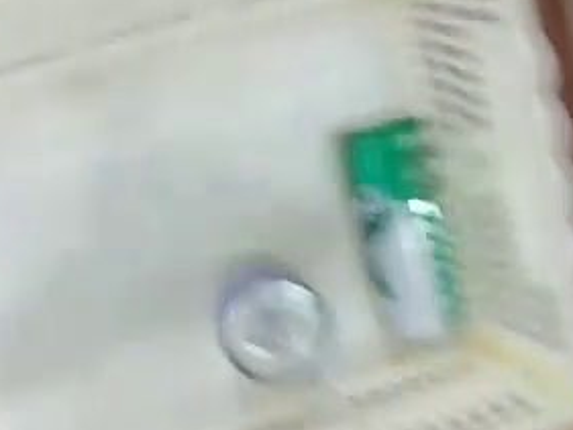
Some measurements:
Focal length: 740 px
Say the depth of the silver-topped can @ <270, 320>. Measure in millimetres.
~329 millimetres.
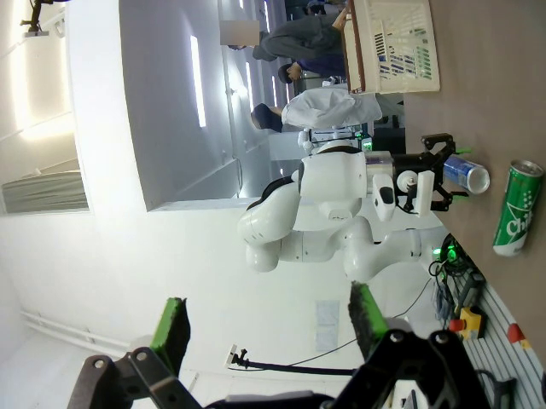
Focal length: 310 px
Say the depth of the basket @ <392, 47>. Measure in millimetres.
~617 millimetres.
